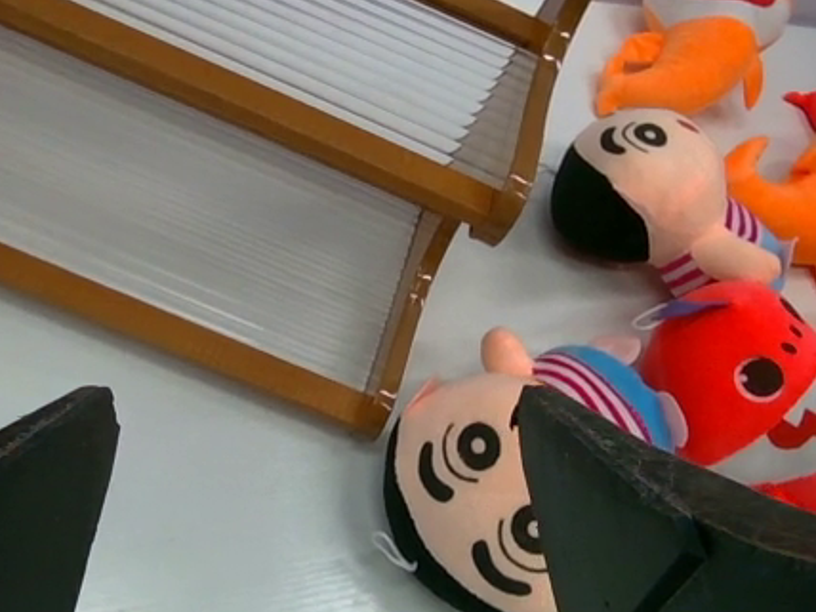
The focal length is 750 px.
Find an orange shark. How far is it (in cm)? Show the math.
Position in the image: (717, 4)
Edges: (647, 17), (763, 75)
Apparent span = √((763 − 647)² + (75 − 17)²) = 130 px
True span ≈ 11.1 cm
Distance = focal length × true span ÷ apparent span = 750 × 11.1 ÷ 130 = 64.0 cm
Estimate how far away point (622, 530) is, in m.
0.095
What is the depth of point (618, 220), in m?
0.462
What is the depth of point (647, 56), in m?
0.631
